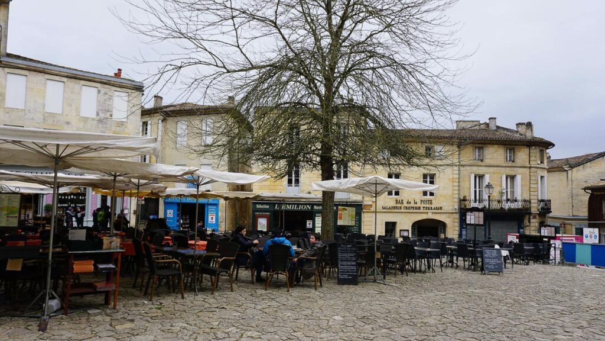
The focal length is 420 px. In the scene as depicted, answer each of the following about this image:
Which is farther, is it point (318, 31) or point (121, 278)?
point (318, 31)

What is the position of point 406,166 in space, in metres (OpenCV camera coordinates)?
(3.04, -0.11, 12.30)

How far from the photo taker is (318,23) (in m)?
11.4

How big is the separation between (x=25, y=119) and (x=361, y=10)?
1803cm

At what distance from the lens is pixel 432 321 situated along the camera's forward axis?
6.21 metres

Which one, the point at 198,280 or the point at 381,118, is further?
the point at 381,118

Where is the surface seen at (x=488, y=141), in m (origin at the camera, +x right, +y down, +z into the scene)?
(13.39, -2.11, 30.27)

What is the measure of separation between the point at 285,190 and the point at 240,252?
17.9 metres

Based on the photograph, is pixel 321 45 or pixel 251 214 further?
pixel 251 214

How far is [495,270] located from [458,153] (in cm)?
1769

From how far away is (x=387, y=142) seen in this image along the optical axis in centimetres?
1109

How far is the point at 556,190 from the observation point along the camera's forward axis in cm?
4009

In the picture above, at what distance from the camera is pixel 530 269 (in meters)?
14.5

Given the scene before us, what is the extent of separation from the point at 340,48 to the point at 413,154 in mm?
3518

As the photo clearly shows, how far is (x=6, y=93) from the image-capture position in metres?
20.4

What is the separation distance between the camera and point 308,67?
436 inches

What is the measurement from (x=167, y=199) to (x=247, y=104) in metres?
19.5

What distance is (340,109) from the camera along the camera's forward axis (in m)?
11.5

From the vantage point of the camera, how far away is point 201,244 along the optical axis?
9820 mm

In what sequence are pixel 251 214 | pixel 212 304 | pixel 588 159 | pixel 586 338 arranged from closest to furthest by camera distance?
pixel 586 338
pixel 212 304
pixel 251 214
pixel 588 159

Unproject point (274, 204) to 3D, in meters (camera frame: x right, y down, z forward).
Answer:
(-1.82, 2.20, 27.19)

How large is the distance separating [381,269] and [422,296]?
3.58 meters

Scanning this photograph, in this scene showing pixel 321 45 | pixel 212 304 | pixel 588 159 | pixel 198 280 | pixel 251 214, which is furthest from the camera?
pixel 588 159
